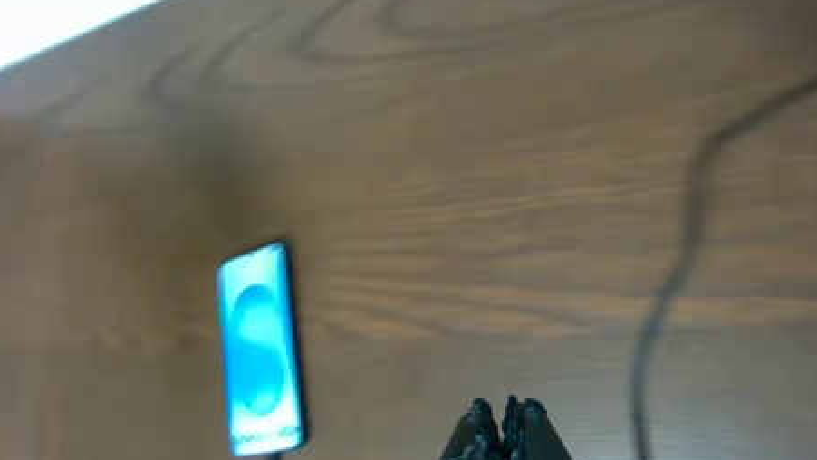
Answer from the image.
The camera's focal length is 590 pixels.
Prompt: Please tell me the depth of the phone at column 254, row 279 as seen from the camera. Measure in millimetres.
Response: About 464 mm.

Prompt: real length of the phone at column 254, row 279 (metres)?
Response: Somewhere around 0.154 m.

